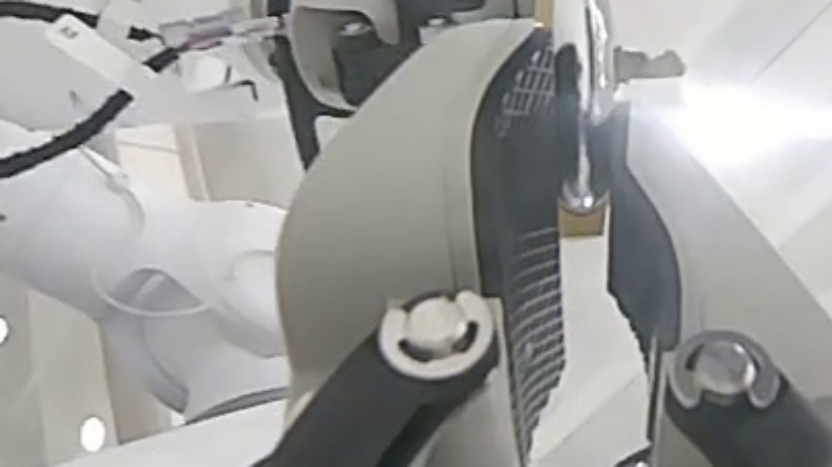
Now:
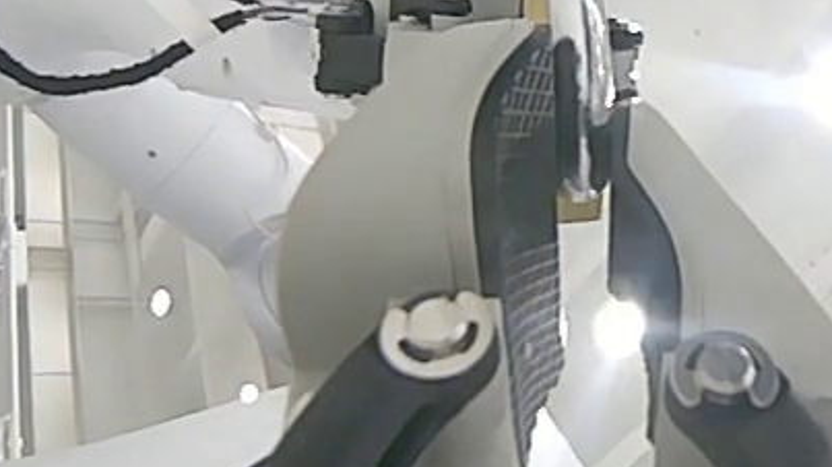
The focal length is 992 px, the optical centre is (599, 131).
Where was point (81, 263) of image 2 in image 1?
out of view
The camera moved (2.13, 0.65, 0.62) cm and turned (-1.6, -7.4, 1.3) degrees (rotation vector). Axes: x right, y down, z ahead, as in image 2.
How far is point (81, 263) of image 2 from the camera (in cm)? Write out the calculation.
Match in image 1: out of view, so can't triangulate
Depth ≈ 1116.6 cm
